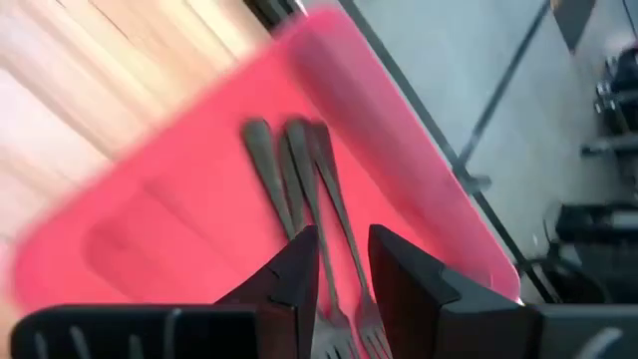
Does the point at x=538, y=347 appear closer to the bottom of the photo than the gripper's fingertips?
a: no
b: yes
b

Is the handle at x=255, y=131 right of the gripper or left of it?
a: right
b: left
b

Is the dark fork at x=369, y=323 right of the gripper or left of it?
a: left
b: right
b

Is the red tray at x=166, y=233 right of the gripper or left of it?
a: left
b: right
a

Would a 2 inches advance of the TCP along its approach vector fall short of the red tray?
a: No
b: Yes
b

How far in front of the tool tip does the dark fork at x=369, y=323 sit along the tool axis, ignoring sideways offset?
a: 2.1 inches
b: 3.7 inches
b

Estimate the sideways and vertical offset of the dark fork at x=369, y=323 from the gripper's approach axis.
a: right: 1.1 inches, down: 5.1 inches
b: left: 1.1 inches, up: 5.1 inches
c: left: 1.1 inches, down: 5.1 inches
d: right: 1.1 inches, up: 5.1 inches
a

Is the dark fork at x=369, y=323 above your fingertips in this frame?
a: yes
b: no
b

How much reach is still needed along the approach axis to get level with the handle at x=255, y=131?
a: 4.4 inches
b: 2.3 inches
a

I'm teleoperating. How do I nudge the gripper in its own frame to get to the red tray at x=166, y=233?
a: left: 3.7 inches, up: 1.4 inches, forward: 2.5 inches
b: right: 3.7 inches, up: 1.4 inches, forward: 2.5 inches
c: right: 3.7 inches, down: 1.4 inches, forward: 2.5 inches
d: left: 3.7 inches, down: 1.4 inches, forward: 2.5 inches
d

